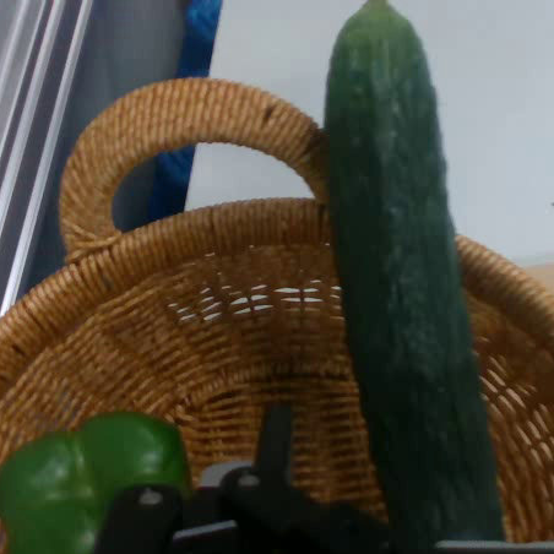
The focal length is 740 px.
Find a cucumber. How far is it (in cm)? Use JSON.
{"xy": [409, 305], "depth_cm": 21.7}
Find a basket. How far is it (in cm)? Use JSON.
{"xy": [243, 354], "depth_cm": 31.8}
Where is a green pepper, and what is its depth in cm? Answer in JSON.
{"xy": [79, 490], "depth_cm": 22.7}
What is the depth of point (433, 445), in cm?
22.0
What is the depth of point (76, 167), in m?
0.25
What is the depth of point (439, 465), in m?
0.22
